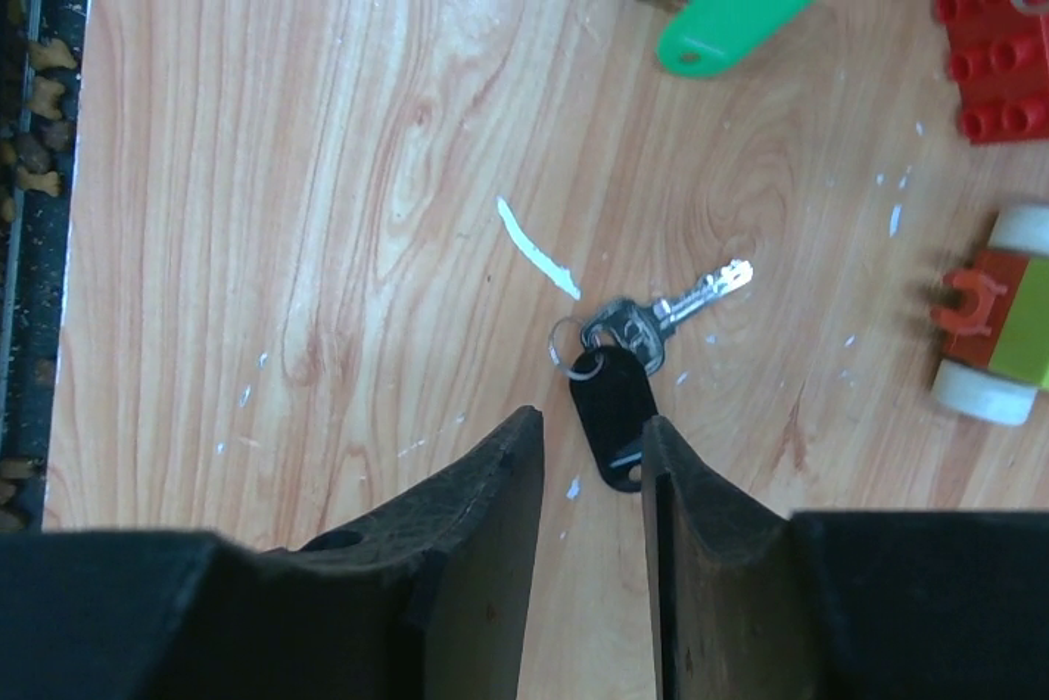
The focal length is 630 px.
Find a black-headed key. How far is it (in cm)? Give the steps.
Position in the image: (615, 401)
Endpoints: (584, 428), (656, 408)
Apparent size = √((656 − 584)² + (428 − 408)²) = 75 px
Physical size ≈ 2.2 cm
Depth = focal length × physical size ÷ apparent size = 630 × 2.2 ÷ 75 = 18.5 cm
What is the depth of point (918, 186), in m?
0.188
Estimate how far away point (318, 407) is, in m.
0.172
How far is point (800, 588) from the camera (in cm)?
3.5
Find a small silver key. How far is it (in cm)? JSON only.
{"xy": [641, 324], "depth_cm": 18.0}
